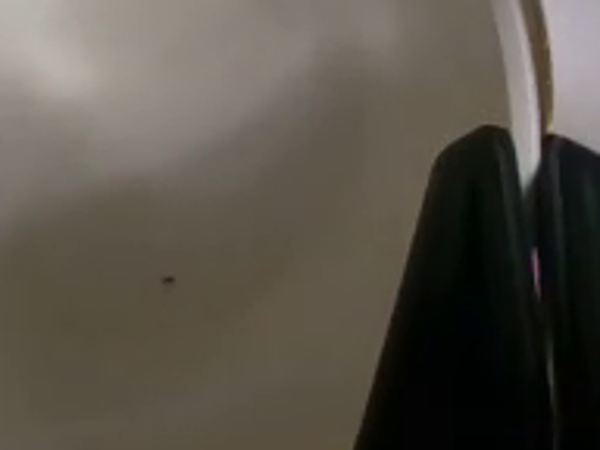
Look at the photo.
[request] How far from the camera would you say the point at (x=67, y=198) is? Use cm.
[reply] Roughly 19.4 centimetres.
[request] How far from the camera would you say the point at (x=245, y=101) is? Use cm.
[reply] Roughly 18.5 centimetres.
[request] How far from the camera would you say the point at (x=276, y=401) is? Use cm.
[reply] Roughly 17.2 centimetres.
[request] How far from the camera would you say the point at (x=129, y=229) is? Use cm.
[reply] Roughly 19.2 centimetres.
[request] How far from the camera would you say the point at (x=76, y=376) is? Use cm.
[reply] Roughly 18.6 centimetres.
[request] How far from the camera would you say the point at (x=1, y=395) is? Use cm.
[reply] Roughly 18.3 centimetres.
